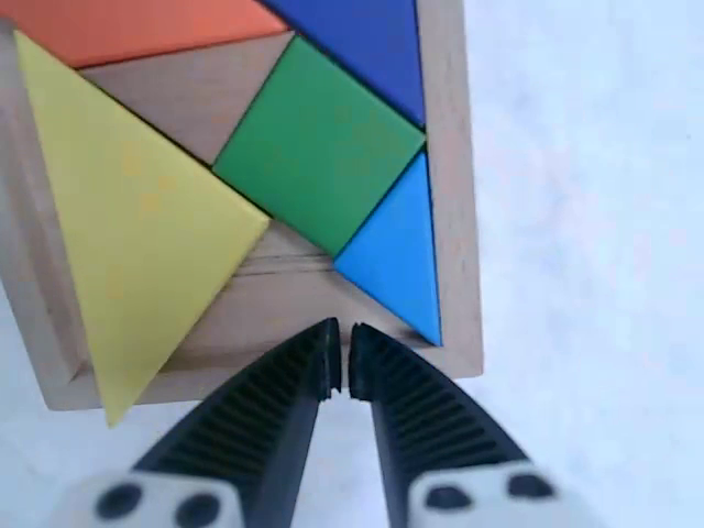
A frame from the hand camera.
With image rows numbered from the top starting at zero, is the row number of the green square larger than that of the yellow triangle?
no

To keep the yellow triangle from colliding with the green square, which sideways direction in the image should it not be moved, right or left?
right

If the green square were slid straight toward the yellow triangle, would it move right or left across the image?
left

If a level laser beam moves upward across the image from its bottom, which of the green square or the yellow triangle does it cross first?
the yellow triangle

